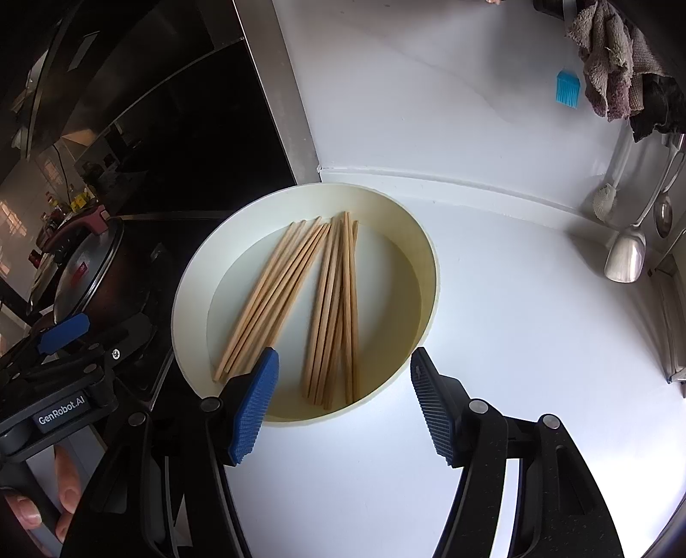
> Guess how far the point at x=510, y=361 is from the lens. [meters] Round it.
0.24 m
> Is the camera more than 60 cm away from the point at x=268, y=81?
no
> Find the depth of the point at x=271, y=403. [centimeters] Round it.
24 cm
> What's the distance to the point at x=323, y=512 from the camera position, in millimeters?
192 mm
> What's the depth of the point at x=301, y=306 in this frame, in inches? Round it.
11 in
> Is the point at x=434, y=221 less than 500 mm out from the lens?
yes
